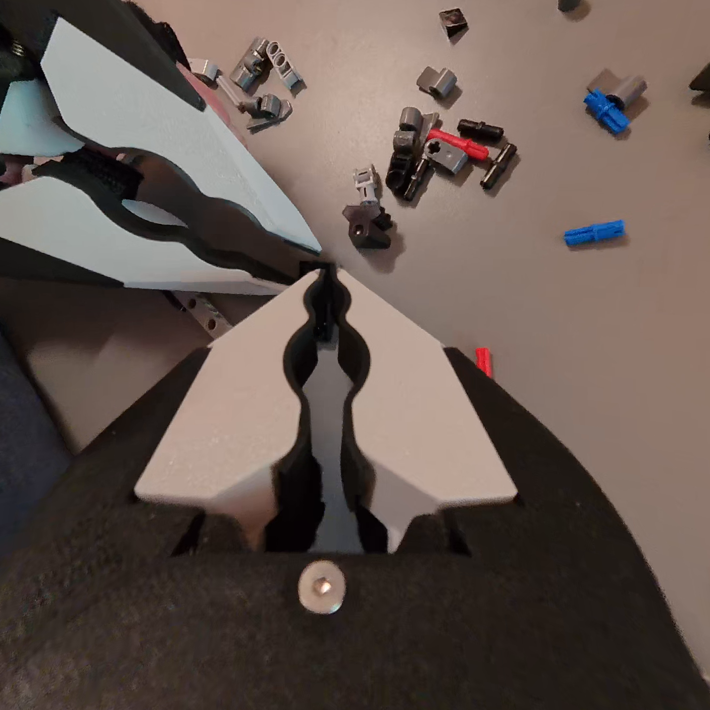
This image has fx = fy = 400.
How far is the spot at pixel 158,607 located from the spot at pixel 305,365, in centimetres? 6.3 cm
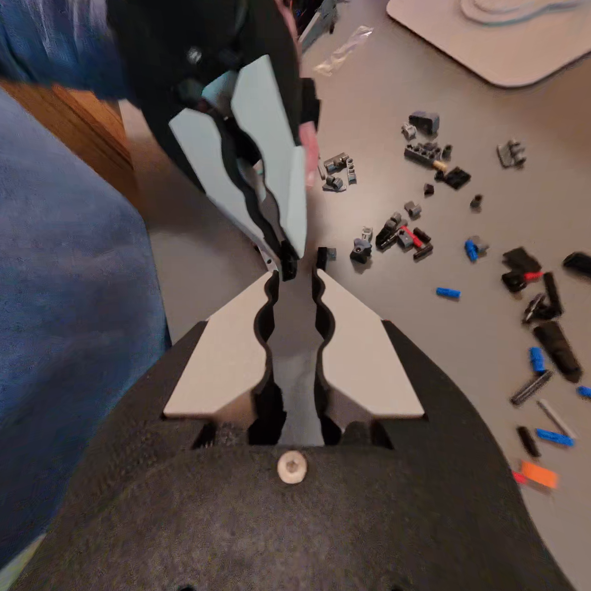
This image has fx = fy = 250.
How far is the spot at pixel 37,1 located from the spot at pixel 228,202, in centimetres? 23.4 cm
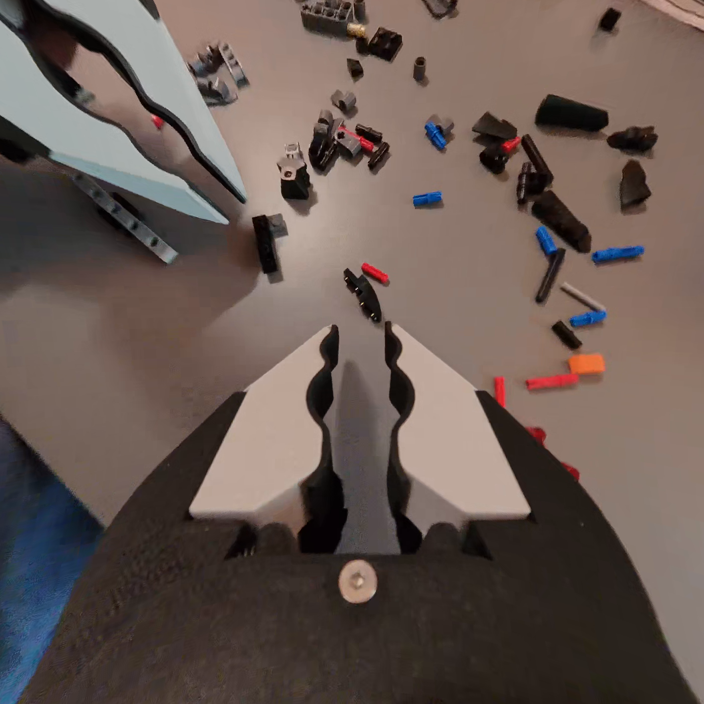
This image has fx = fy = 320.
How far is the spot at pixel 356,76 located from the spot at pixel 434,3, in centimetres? 6.8 cm
